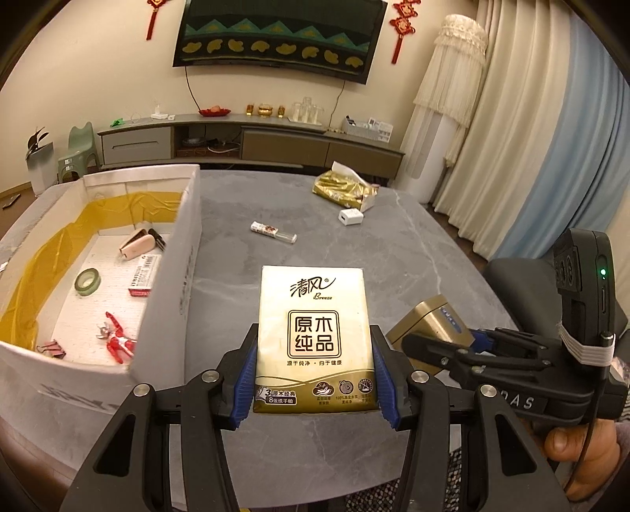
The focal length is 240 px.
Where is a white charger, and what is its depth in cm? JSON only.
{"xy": [351, 217], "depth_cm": 47.7}
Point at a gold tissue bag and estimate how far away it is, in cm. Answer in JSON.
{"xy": [345, 189], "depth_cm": 54.2}
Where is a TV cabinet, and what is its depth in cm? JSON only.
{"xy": [252, 142], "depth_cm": 137.2}
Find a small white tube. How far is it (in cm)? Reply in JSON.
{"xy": [274, 231], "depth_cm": 40.3}
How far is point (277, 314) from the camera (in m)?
0.107
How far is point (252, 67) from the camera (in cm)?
126.0
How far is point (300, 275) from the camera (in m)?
0.119
